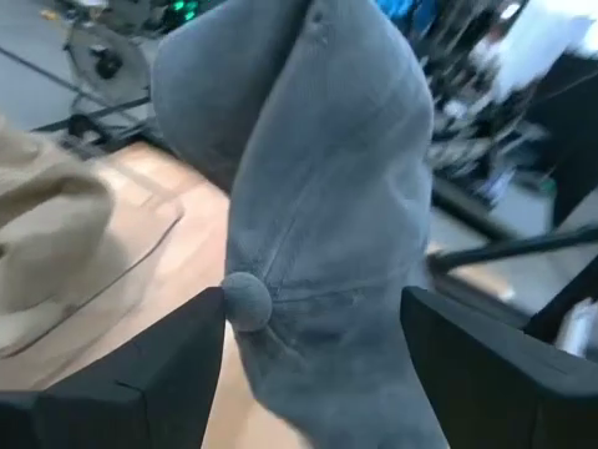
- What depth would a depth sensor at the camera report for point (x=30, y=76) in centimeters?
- 251.9 centimeters
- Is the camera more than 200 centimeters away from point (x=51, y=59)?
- yes
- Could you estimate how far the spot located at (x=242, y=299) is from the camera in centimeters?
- 10.8 centimeters
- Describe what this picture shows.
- A grey-blue piece of fabric hangs in front of a dark gripper, with a beige cloth on a light tan surface to the left and blurry equipment in the background.
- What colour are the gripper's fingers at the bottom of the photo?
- Black or dark grey
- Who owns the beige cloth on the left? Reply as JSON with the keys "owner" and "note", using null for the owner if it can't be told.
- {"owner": null, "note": "The photo doesn't show who owns the beige cloth, so I can't tell."}
